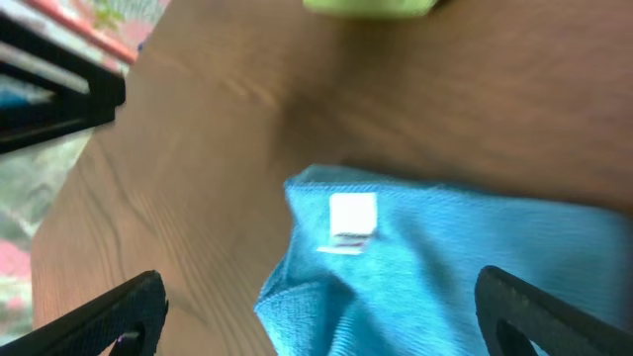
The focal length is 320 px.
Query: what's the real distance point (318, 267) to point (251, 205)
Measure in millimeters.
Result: About 118 millimetres.
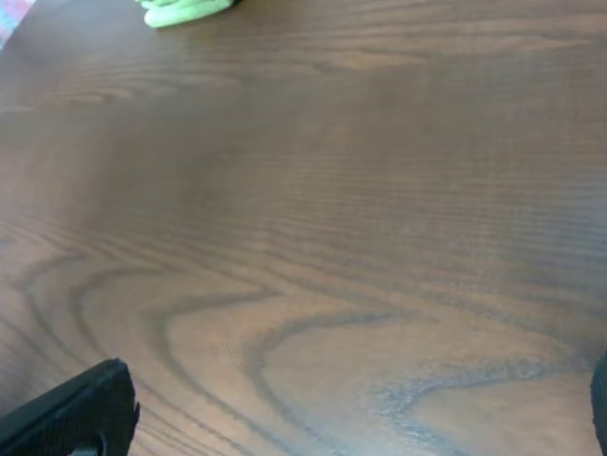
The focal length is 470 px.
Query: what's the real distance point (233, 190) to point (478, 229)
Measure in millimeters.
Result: About 193 millimetres.
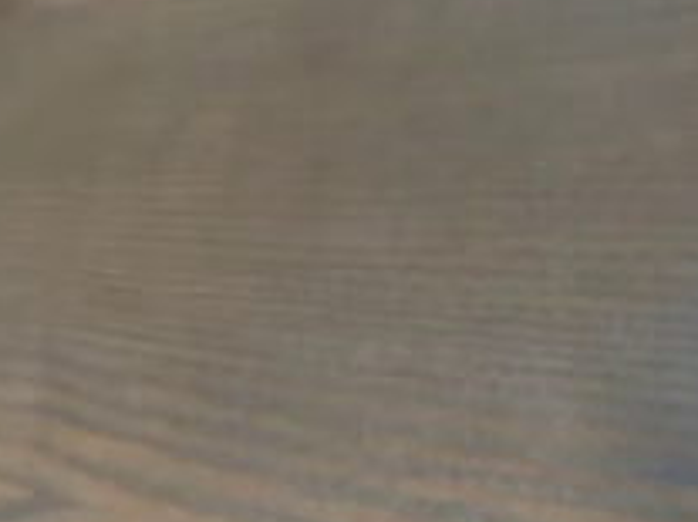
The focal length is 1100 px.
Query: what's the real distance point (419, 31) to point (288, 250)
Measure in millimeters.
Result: About 75 millimetres.
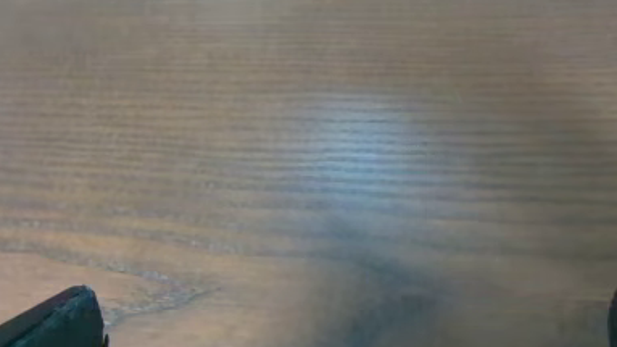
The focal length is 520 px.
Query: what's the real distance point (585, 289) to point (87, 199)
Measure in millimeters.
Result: About 197 millimetres.
